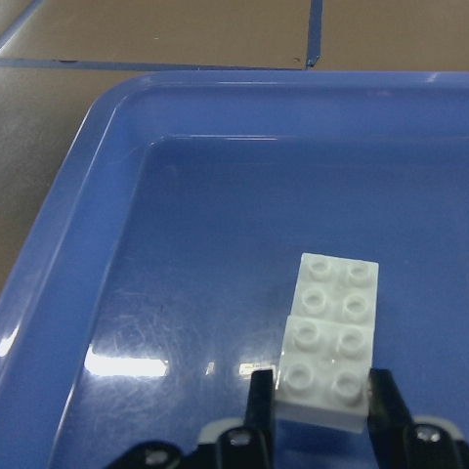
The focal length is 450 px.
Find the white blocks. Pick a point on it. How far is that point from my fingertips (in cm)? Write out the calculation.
Where the fingertips would meet: pixel (320, 398), depth ~ 16.0 cm
White blocks: pixel (330, 331), depth ~ 16.5 cm
Forward = object depth - fingertip depth = 16.5 - 16.0 = 0.5 cm
Right of the fingertips ~ 0.4 cm
Down from the fingertips ~ -2.2 cm
Total distance = sqrt(forward**2 + right**2 + down**2) = sqrt(0.5**2 + 0.4**2 + (-2.2)**2) = 2.3 cm
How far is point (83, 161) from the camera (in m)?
0.218
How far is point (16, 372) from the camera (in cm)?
15.7
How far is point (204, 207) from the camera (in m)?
0.237
